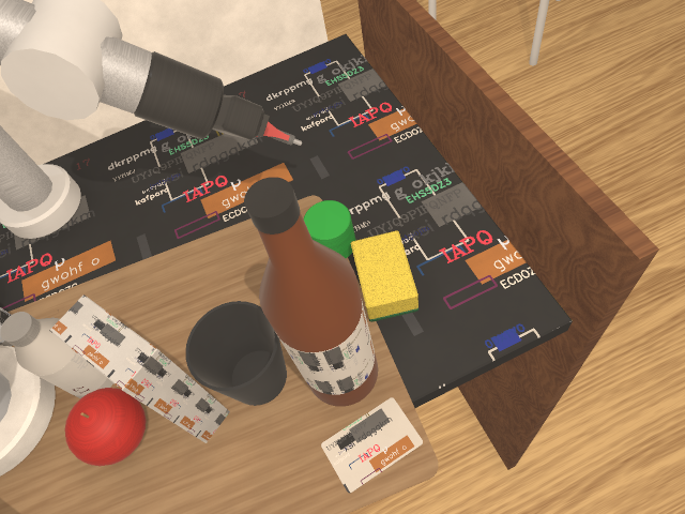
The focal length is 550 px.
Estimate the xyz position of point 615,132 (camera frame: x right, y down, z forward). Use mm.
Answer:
(882, -402, 1773)

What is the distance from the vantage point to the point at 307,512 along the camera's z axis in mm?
507

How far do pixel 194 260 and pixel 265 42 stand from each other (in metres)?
0.488

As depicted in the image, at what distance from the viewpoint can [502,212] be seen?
2.257 feet

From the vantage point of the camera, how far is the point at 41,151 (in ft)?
3.093

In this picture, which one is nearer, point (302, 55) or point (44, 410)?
point (44, 410)

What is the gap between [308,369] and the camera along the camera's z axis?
1.538ft

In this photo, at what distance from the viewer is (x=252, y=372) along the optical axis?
1.912 ft

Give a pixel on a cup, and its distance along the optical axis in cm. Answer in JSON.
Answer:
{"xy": [237, 353], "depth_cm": 58.3}

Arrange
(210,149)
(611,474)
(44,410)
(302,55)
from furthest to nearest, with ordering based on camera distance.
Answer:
(611,474), (302,55), (210,149), (44,410)

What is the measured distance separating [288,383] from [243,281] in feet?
0.467

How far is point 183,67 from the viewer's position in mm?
537

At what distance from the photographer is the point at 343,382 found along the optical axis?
49.5 centimetres

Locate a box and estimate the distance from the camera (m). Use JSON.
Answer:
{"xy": [139, 368], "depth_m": 0.411}

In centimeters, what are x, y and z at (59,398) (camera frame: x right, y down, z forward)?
(-31.6, 15.8, 60.3)

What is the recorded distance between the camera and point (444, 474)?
131.7cm

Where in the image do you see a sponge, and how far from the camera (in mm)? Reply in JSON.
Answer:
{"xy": [384, 276], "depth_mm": 580}

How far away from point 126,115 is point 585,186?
77.8 cm

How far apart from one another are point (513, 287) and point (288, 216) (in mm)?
357
